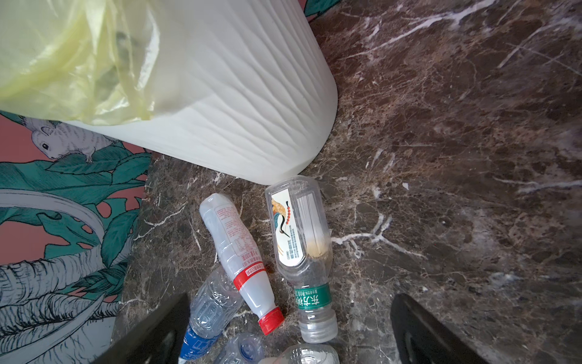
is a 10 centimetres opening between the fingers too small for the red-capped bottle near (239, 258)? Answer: nope
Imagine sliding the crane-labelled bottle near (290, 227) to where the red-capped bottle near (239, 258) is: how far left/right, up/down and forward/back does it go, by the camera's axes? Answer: left: 6.8 centimetres / down: 4.9 centimetres / forward: 5.2 centimetres
